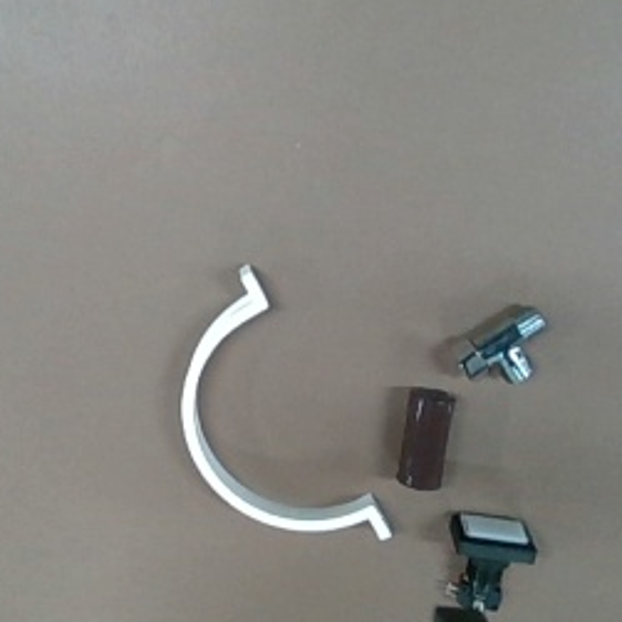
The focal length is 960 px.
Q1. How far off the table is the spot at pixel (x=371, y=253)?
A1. 0.0 cm

